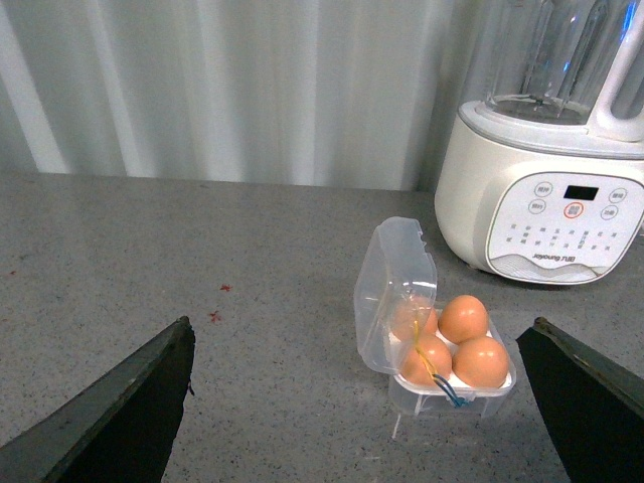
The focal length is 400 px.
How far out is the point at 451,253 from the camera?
0.528 metres

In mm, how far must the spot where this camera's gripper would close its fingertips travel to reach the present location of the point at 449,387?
207

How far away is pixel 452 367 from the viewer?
308mm

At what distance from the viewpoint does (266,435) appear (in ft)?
0.968

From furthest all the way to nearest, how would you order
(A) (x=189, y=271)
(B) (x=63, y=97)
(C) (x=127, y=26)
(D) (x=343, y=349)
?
(B) (x=63, y=97) → (C) (x=127, y=26) → (A) (x=189, y=271) → (D) (x=343, y=349)

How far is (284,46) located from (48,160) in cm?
46.3

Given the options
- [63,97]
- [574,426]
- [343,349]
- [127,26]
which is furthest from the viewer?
[63,97]

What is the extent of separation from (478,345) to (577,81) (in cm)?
31.6

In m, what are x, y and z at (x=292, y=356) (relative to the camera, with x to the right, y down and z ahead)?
(-0.026, 0.098, 0.362)

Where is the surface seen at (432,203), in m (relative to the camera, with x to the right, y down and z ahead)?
(0.183, -0.072, 0.666)

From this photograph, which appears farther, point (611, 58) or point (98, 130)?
point (98, 130)

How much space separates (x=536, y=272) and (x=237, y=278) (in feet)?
1.086

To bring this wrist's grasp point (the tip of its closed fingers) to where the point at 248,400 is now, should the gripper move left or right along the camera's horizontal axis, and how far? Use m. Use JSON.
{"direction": "left", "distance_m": 0.068}

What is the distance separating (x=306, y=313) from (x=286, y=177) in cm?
32.8

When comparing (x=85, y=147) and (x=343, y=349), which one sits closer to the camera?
(x=343, y=349)

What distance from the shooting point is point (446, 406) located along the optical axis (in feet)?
0.999

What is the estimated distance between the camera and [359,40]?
0.574 m

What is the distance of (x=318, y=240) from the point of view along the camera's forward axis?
0.542 metres

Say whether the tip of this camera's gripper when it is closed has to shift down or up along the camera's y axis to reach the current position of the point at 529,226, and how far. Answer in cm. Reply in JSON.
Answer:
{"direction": "up", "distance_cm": 4.2}

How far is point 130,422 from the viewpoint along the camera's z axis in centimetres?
7.1

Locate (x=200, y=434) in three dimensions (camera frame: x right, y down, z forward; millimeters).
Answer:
(-89, 137, 294)

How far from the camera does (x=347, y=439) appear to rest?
0.296 m

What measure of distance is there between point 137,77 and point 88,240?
272 millimetres

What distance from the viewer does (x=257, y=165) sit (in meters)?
0.674

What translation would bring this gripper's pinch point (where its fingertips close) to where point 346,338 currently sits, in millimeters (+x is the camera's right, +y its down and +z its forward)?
(15, 66, 284)

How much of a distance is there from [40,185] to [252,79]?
1.306ft

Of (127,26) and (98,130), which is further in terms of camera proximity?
(98,130)
